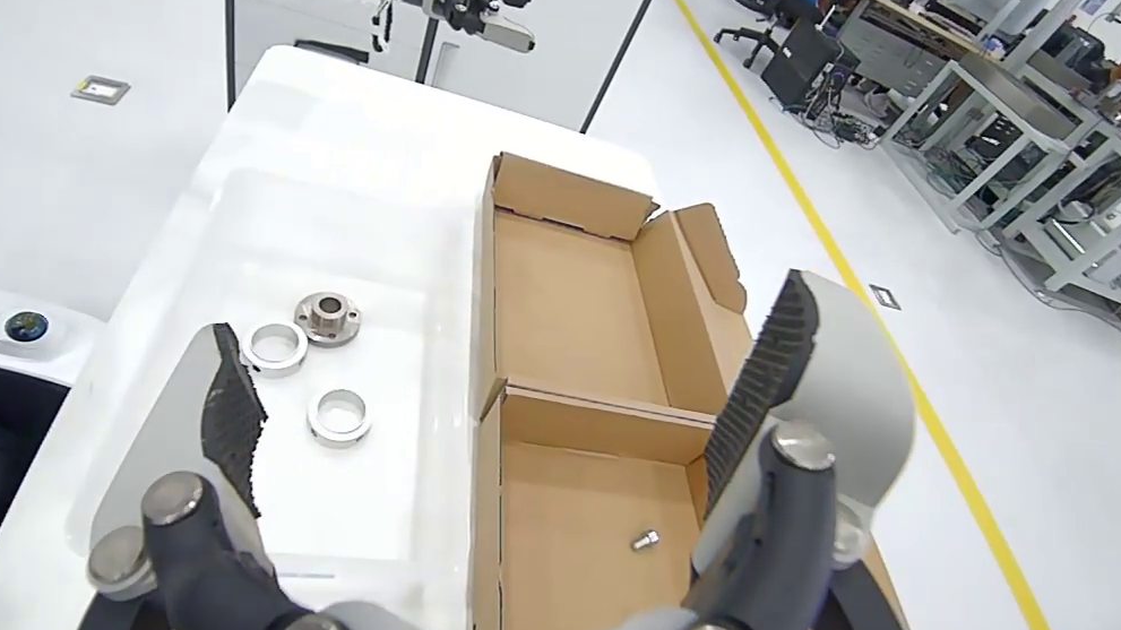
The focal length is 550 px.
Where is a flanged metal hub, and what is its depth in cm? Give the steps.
Location: (328, 313)
Edges: (326, 292), (326, 347)
Size in pixels = 347 - 292 = 55 px
Actual size ≈ 4.9 cm
Distance from the camera = focal length · actual size / size in pixels = 550 · 4.9 / 55 = 49.0 cm
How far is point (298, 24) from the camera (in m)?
1.009
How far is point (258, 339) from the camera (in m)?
0.443
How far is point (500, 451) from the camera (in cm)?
38.8
